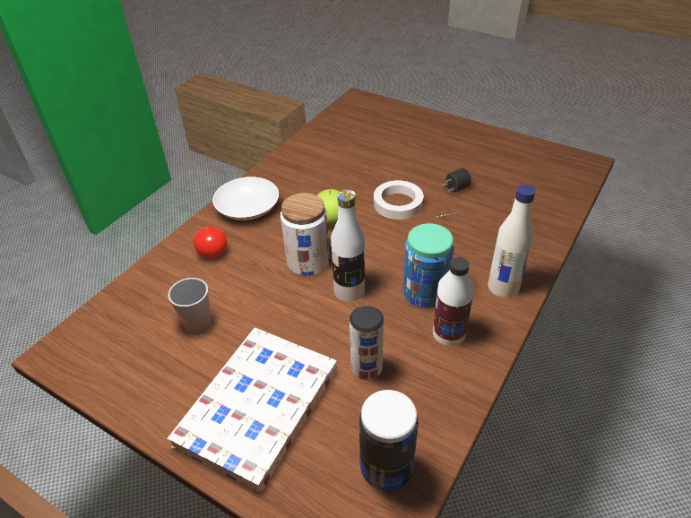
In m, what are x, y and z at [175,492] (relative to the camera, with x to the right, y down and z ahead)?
(-0.461, 0.632, 1.572)

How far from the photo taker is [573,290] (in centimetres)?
206.4

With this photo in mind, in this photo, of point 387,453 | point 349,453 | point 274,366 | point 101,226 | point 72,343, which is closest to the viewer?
point 387,453

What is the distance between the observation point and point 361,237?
101.6cm

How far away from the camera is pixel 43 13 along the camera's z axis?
6.078ft

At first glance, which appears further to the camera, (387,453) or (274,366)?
(274,366)

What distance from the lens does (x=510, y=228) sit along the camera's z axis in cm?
100.2

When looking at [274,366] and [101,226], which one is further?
[101,226]

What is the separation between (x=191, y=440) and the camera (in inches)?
34.40

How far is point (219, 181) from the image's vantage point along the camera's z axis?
8.522ft

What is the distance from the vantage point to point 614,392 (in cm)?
176.0

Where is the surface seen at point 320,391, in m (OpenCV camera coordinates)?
(-0.041, 0.215, 0.945)

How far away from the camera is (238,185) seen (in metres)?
1.345

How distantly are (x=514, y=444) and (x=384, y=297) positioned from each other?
31.89 inches

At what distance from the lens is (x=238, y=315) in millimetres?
1088

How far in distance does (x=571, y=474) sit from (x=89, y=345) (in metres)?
1.274

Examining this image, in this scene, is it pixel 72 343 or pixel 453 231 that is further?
pixel 453 231

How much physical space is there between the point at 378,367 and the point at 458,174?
0.551 meters

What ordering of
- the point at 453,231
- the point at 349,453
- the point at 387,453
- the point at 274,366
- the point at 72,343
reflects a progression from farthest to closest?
the point at 453,231 > the point at 72,343 > the point at 274,366 > the point at 349,453 > the point at 387,453

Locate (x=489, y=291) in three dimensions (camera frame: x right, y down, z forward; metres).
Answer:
(0.276, 0.062, 1.113)

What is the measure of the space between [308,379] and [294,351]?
0.206ft

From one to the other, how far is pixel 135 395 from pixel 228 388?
163 millimetres

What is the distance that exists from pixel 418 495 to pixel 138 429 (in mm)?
447
